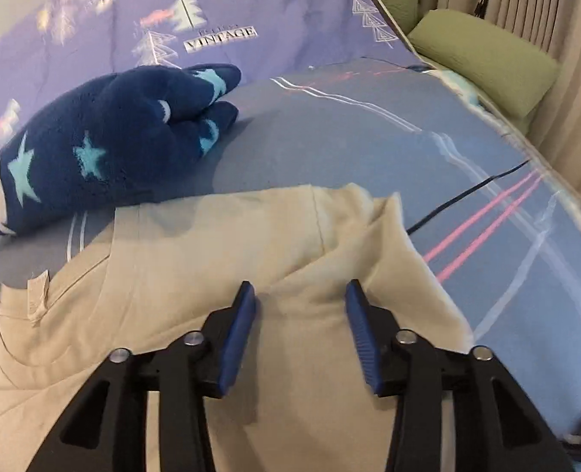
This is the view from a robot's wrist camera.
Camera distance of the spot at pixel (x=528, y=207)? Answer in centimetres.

17.8 cm

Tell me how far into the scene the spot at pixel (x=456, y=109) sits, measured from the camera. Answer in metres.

0.305 m

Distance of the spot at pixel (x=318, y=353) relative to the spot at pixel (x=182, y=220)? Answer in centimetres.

10.5 cm

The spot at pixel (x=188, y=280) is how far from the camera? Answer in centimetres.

12.5 cm

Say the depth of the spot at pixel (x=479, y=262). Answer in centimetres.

13.1 cm

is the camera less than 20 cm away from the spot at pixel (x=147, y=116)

yes

